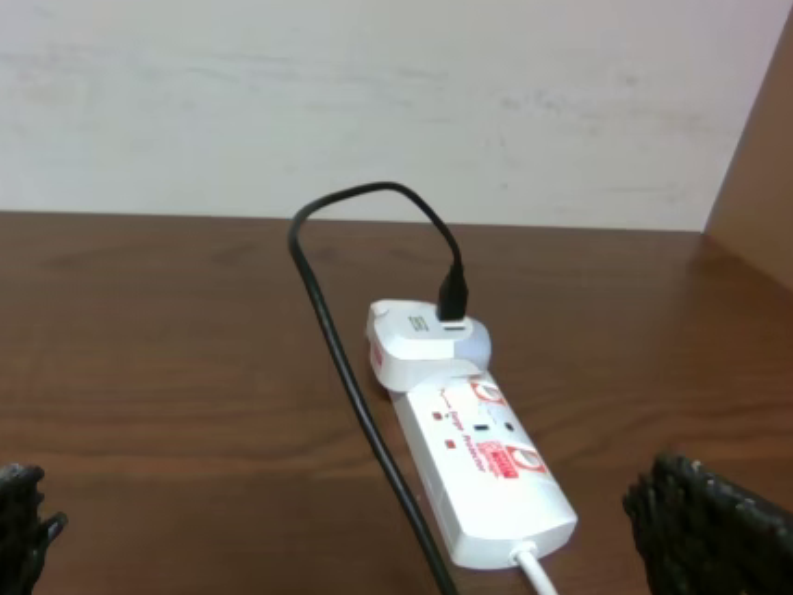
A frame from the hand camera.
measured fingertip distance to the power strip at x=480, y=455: 24 centimetres
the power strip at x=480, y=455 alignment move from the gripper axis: 8 centimetres right, 13 centimetres down
